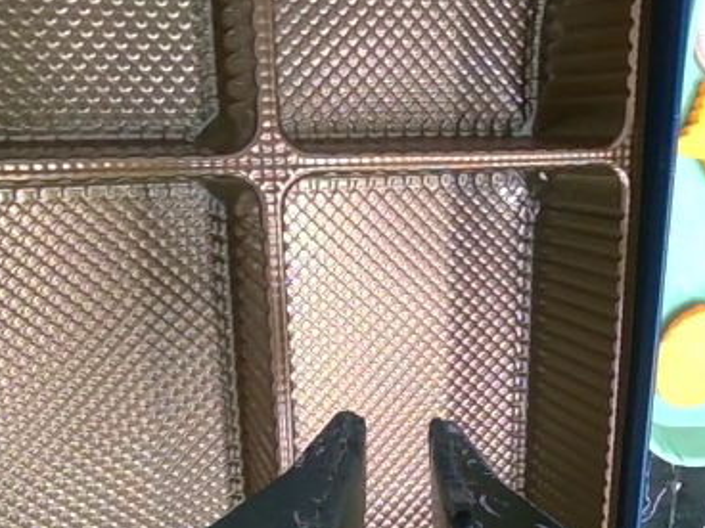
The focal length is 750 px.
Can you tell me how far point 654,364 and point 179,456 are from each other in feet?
0.48

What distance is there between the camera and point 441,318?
246 mm

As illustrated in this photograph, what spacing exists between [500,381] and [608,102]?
0.10 meters

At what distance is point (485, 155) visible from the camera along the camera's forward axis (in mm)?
192

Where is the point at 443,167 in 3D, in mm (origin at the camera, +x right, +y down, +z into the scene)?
(23, -24, 190)

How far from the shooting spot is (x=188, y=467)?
0.764 feet

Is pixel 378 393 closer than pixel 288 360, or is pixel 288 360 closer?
pixel 288 360

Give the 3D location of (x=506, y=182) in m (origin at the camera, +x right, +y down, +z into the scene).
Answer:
(0.050, -0.026, 0.243)

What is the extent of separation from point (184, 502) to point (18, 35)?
0.462 ft

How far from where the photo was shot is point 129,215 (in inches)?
8.50

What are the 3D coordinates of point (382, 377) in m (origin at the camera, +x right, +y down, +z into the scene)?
(0.010, 0.038, 0.245)

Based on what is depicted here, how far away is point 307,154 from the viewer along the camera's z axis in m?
0.18

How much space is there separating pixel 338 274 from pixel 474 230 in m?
0.05

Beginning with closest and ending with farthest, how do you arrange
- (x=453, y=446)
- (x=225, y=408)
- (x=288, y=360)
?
(x=453, y=446)
(x=288, y=360)
(x=225, y=408)

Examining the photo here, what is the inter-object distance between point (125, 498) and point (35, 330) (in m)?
0.06

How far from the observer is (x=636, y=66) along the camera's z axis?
19.9cm

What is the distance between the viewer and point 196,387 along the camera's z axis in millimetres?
230

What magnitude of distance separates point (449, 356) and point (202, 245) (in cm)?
8.9

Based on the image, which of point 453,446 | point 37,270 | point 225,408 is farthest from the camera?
point 225,408

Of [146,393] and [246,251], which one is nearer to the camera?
[246,251]

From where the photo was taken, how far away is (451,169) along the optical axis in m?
0.19

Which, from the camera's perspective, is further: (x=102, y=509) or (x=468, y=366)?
(x=468, y=366)

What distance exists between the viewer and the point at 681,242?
0.932 feet
